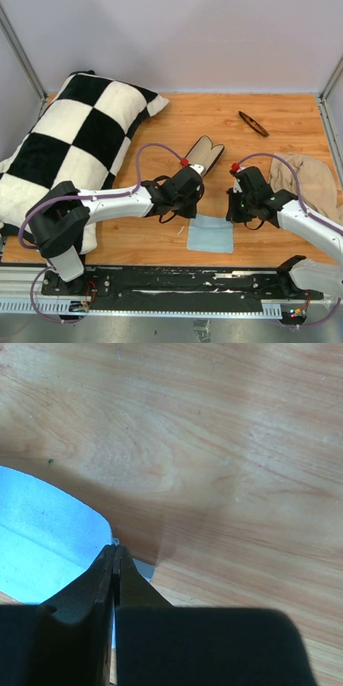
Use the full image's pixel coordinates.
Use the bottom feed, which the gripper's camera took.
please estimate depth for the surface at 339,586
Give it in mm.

174 millimetres.

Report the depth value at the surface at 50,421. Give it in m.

0.163 metres.

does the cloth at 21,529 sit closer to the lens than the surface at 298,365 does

No.

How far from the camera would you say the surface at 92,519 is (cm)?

17.6 centimetres.

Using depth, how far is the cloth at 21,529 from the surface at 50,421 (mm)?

68 millimetres.

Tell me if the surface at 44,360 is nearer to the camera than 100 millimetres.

No.

